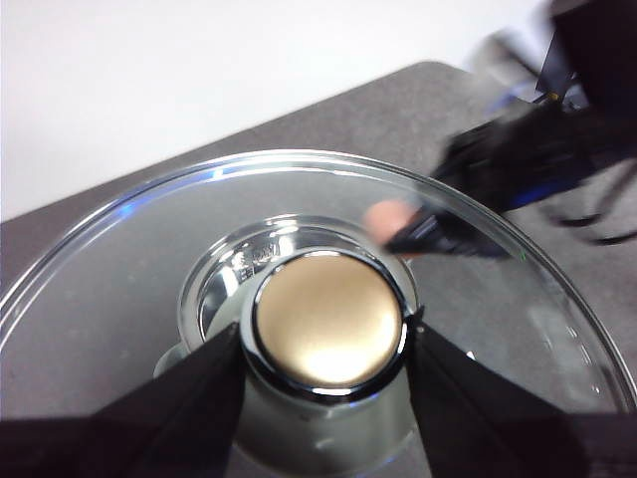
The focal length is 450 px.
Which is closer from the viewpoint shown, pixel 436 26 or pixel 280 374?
pixel 280 374

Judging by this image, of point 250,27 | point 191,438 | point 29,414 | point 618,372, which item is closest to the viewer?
point 191,438

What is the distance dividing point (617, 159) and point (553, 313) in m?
0.17

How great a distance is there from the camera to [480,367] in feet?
0.32

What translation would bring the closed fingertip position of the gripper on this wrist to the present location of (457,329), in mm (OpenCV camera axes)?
(170, 89, 452)

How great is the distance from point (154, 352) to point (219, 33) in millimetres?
534

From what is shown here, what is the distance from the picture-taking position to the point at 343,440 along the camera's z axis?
11.6cm

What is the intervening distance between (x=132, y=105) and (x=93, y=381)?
0.44 metres

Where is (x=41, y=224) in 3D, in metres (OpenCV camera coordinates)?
(-0.441, -0.023, 0.706)

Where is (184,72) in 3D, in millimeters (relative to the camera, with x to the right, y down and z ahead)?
(-235, -278, 756)

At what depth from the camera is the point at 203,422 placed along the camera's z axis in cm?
9.3

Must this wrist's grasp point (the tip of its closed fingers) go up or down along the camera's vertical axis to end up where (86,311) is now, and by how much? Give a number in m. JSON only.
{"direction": "down", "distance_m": 0.048}

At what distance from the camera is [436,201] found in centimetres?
21.9

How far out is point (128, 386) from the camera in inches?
20.08

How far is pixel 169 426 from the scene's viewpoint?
0.255 feet

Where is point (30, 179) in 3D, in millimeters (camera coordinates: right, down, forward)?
(-446, -90, 686)

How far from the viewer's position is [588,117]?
0.934 feet

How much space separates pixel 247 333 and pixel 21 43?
0.67 m

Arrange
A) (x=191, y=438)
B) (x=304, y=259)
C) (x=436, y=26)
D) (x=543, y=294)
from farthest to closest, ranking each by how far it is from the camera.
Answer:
(x=436, y=26)
(x=543, y=294)
(x=304, y=259)
(x=191, y=438)

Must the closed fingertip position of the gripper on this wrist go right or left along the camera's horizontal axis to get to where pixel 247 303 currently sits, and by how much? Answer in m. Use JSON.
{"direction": "left", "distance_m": 0.019}

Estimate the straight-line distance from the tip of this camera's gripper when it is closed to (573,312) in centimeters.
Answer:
11.0

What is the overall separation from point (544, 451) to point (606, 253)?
0.74 meters

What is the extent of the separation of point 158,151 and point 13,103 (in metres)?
0.23

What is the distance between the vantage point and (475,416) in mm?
81

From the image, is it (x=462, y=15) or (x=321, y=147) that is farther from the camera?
(x=462, y=15)

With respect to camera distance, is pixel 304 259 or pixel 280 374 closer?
pixel 280 374

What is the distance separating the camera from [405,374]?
121 mm
